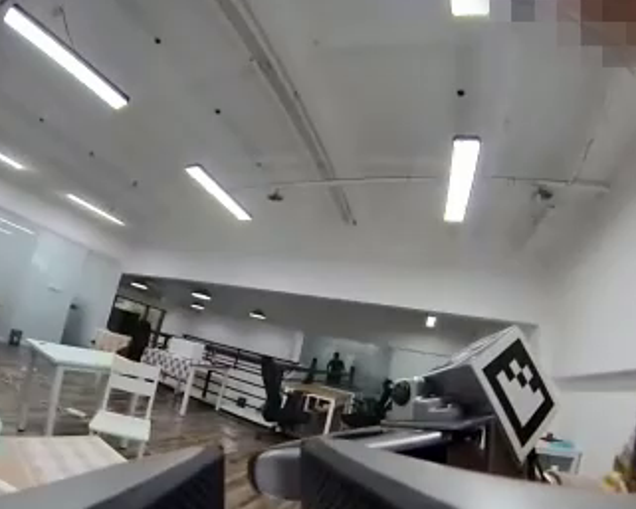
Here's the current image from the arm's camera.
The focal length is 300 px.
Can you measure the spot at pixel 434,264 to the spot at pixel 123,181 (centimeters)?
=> 548.8 centimeters
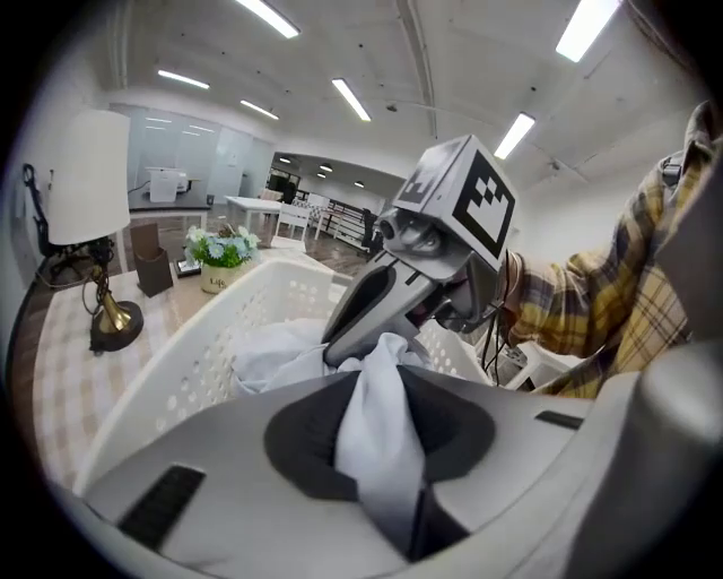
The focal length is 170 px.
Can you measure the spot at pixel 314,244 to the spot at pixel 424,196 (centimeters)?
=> 360.1 centimeters
